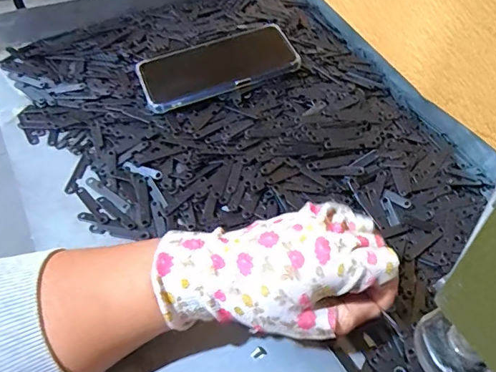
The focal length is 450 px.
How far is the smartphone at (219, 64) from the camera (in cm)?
49.5
